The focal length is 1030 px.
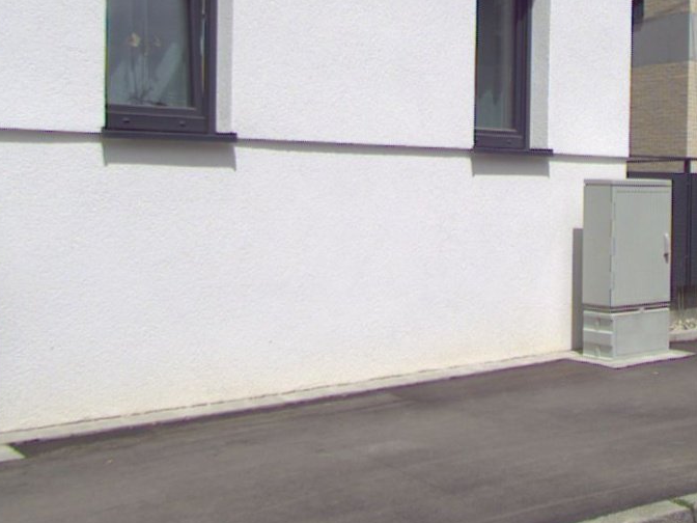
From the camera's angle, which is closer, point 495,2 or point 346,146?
point 346,146

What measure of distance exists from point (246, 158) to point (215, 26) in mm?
812

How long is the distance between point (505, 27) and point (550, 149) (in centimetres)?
109

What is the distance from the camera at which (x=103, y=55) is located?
231 inches

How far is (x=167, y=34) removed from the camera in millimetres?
6469

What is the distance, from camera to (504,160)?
782 cm

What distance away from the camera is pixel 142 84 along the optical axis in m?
6.41

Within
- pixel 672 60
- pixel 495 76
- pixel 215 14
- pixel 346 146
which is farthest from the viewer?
pixel 672 60

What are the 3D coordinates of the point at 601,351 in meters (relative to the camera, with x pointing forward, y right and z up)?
(8.11, 2.00, -0.68)

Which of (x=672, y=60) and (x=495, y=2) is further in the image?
(x=672, y=60)

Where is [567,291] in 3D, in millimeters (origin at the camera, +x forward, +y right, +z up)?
(8364, 1803, -227)

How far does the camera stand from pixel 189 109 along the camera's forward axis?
21.1 feet

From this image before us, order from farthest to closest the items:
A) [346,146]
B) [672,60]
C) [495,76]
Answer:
[672,60], [495,76], [346,146]

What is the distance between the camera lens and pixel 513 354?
798cm

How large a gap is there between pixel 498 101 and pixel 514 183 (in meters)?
0.82

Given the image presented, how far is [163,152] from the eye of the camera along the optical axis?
20.1 feet

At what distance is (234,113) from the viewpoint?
6.38m

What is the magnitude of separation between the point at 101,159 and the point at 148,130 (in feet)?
1.01

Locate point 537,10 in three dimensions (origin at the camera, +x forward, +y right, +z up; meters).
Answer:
(8.12, 1.53, 1.94)

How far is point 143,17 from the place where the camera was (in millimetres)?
6391

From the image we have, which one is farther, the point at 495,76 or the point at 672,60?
the point at 672,60

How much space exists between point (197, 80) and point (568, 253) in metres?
3.52

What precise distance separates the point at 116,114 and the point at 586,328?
4.19 metres
